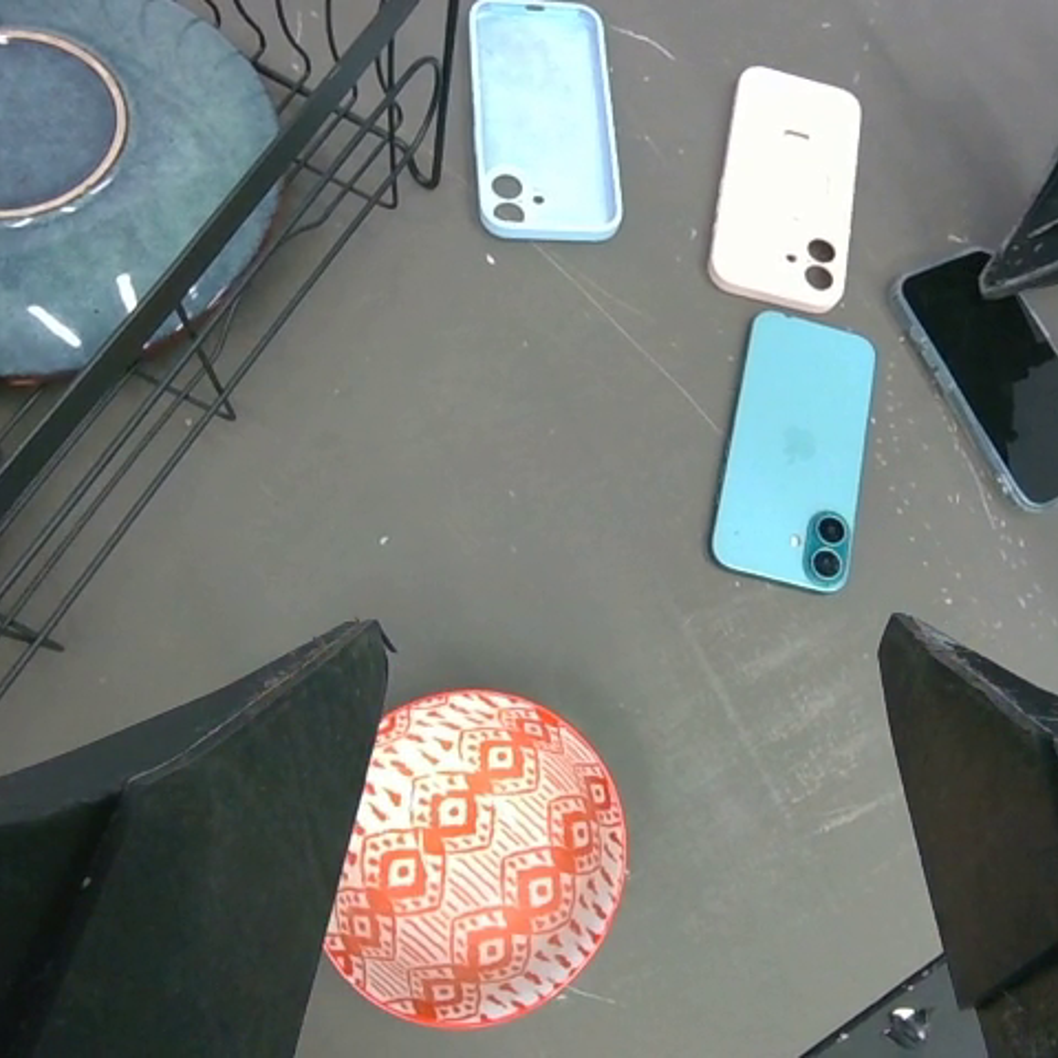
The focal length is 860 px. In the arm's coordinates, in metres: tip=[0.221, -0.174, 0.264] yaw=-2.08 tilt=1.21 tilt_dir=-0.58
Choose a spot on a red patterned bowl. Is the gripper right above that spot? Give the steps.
Red patterned bowl: at (474, 884)
Where the gripper would land: (543, 749)
Offset right in the image ~ -0.024 m
Offset up in the image ~ -0.053 m
Image right, in the arm's axes = (cos(yaw), sin(yaw)) = (cos(-2.08), sin(-2.08)) = (-0.487, -0.873)
Image up, in the arm's axes = (-sin(yaw), cos(yaw)) = (0.873, -0.487)
Move = offset right * image right + offset up * image up = -0.024 * (-0.487, -0.873) + (-0.053) * (0.873, -0.487) = (-0.035, 0.047) m
New position = tip + move = (0.221, -0.174) + (-0.035, 0.047) = (0.186, -0.127) m
Length of the move = sqrt((-0.035)**2 + 0.047**2) = 0.059 m
Lined up (within 0.02 m)? 0.059 >= 0.02, so no
